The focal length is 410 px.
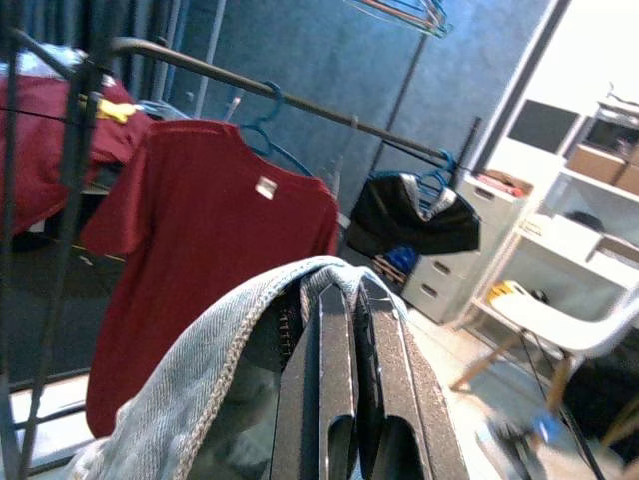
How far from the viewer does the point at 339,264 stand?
11.0cm

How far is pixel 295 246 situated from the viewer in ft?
2.186

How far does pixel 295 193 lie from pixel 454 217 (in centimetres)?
55.4

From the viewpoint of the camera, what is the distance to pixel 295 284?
0.353 ft

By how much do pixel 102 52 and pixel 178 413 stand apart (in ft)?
1.464

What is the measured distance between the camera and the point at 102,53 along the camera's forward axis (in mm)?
421

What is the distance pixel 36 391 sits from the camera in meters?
0.742

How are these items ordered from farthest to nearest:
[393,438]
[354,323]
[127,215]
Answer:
[127,215], [354,323], [393,438]

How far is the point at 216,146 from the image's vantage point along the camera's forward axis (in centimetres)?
62.3

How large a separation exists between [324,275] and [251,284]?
0.065 ft

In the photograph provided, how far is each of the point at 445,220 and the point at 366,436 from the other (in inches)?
40.72

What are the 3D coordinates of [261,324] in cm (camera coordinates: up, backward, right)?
(-2.2, -10.5, -1.6)

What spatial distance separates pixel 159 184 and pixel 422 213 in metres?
0.698

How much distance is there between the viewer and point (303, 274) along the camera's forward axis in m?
0.108

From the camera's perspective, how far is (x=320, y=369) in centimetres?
7.1

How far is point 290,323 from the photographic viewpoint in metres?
0.104

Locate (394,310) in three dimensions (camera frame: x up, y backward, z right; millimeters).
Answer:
(-16, -88, 16)

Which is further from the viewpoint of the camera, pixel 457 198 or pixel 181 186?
pixel 457 198

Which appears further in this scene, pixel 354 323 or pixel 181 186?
pixel 181 186

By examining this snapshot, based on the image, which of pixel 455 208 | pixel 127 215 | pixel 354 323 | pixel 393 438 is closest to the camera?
pixel 393 438

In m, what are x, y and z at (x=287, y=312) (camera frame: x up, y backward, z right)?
(-0.019, -0.106, -0.009)

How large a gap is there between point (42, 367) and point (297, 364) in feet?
2.685

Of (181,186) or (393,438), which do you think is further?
(181,186)
